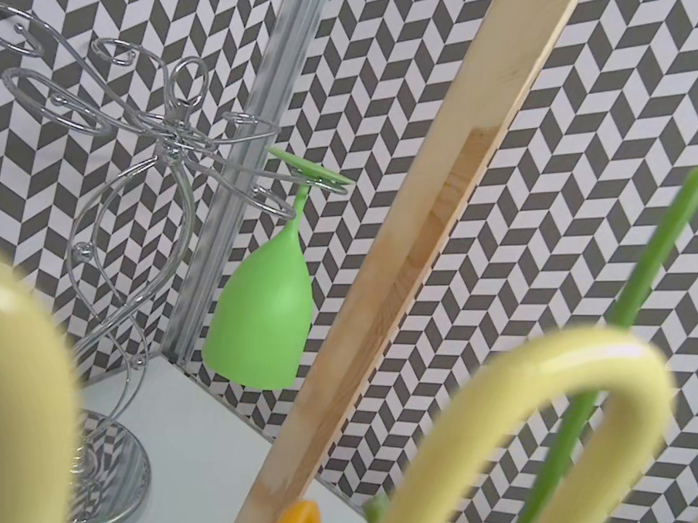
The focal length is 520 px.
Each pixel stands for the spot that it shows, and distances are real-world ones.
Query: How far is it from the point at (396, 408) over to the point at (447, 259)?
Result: 18.0 centimetres
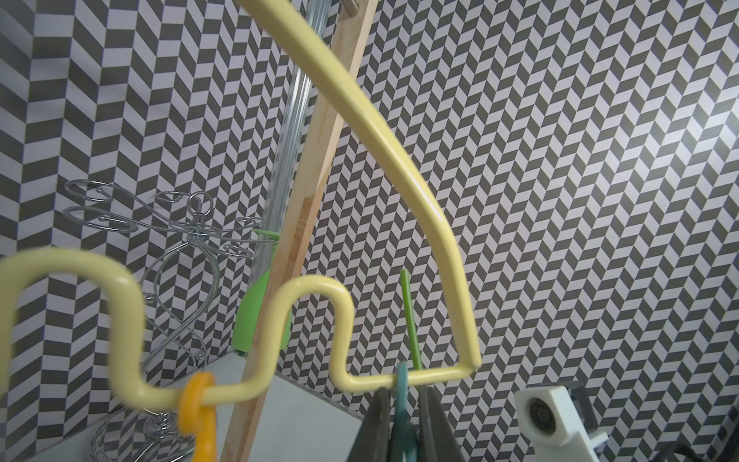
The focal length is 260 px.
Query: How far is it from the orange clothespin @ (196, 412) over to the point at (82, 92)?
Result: 40.6 centimetres
